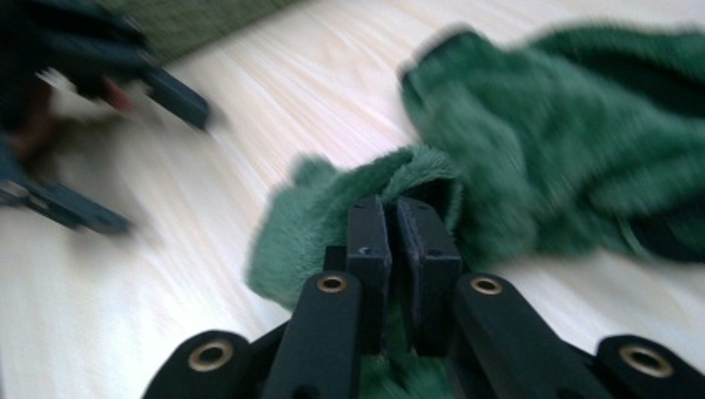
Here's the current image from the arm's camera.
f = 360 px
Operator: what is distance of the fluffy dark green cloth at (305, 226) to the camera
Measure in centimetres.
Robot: 11 centimetres.
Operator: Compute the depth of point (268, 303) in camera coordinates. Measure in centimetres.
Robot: 17 centimetres.
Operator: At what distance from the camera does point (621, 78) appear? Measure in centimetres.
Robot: 18 centimetres.
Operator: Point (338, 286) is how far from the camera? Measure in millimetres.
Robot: 68 millimetres.
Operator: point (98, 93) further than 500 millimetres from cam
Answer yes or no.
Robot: No.
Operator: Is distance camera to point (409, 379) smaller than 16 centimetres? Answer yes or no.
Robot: Yes.
